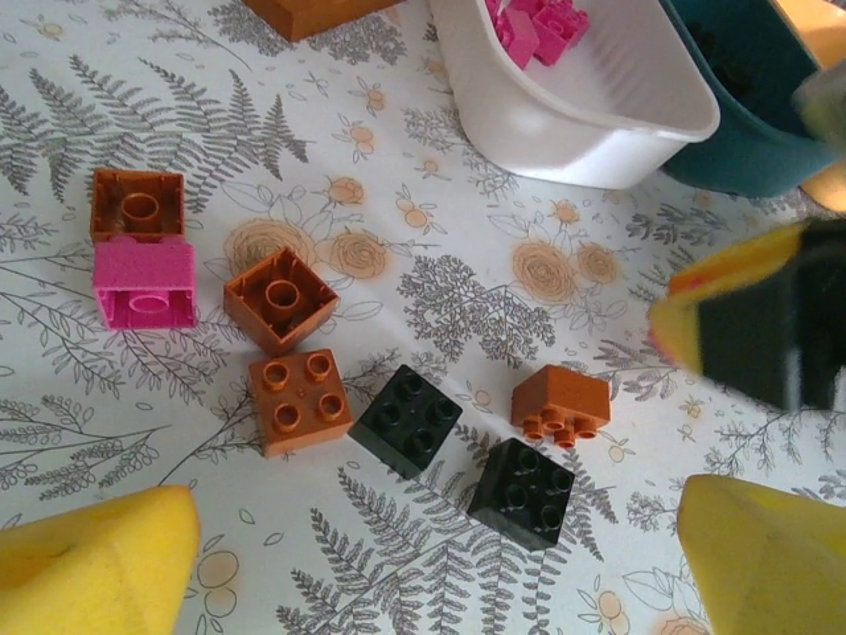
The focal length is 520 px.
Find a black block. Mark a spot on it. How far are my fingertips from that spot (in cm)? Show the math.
Where the fingertips would meet: pixel (437, 506), depth: about 9.4 cm
Black block: pixel (403, 429), depth: about 19.7 cm
Forward = object depth - fingertip depth = 19.7 - 9.4 = 10.3 cm
Right of the fingertips: about -1.1 cm
Down from the fingertips: about 0.8 cm
Straight-line distance = sqrt(forward^2 + right^2 + down^2) = sqrt(10.3^2 + (-1.1)^2 + 0.8^2) = 10.4 cm
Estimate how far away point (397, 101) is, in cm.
31.5
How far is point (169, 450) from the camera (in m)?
0.18
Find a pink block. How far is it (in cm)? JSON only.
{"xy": [146, 290], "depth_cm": 17.5}
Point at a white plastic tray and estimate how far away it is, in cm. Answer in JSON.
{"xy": [595, 119], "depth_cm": 26.4}
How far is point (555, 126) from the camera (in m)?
0.27
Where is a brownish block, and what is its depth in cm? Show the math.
Position in the image: (562, 404)
Edges: (513, 396), (610, 418)
Apparent size = sqrt((610 - 513)^2 + (418 - 396)^2) = 99 px
Real size: about 4.3 cm
Distance from the camera = focal length * real size / apparent size = 520 * 4.3 / 99 = 22.6 cm
